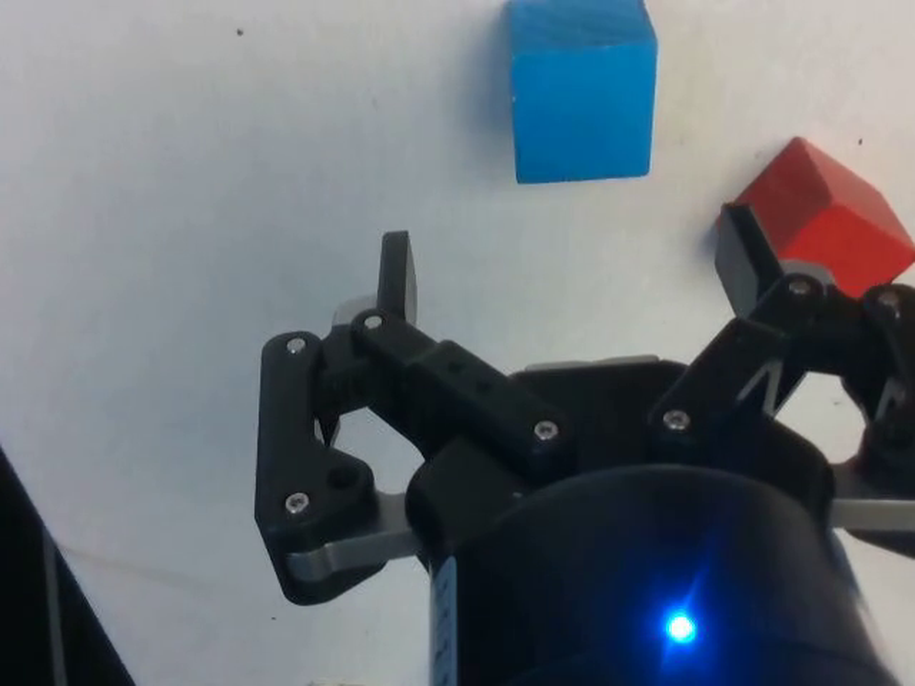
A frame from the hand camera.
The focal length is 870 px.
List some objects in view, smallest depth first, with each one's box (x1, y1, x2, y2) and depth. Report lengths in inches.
1. blue cube: [509, 0, 658, 183]; 11.4 in
2. red cube: [736, 137, 915, 297]; 13.1 in

